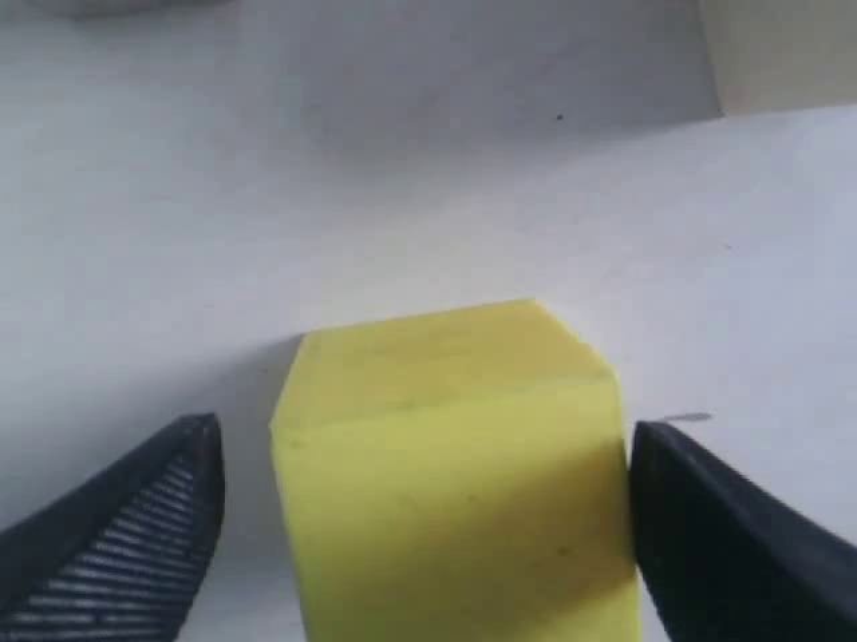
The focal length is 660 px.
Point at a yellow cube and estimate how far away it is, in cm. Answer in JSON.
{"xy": [450, 454], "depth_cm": 10.9}
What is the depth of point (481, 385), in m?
0.111
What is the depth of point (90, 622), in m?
0.076
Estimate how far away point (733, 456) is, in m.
0.182
